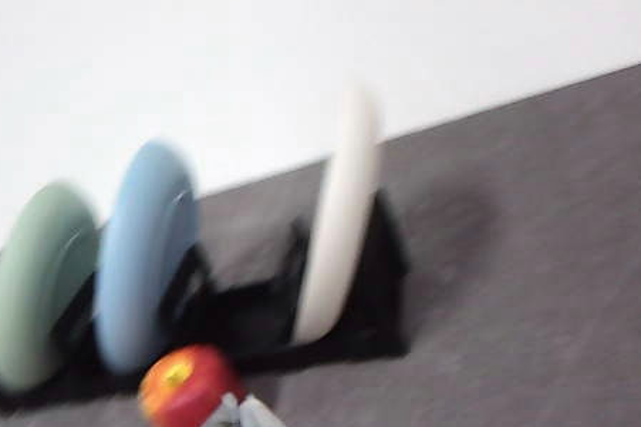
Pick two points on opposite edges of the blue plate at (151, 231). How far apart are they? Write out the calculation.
Physical size ≈ 17.3 cm
Edges: (111, 370), (174, 153)
Size in the image = √((174 − 111)² + (370 − 153)²) = 226 px
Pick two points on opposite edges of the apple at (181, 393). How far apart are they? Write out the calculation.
Physical size ≈ 6.6 cm
Edges: (148, 420), (225, 359)
Size in the image = √((225 − 148)² + (420 − 359)²) = 98 px
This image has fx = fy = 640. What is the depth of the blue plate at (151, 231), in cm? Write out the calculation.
Distance from the camera = focal length × physical size / size in the image = 640 × 17.3 / 226 = 49.0 cm
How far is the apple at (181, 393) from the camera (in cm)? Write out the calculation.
Distance from the camera = focal length × physical size / size in the image = 640 × 6.6 / 98 = 43.1 cm
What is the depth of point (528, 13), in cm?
65.4
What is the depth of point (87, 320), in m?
0.597
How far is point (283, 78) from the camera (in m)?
0.752
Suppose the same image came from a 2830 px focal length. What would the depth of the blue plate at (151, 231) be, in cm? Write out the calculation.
Distance from the camera = focal length × physical size / size in the image = 2830 × 17.3 / 226 = 216.6 cm
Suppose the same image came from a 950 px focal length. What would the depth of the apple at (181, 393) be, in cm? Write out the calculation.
Distance from the camera = focal length × physical size / size in the image = 950 × 6.6 / 98 = 64.0 cm
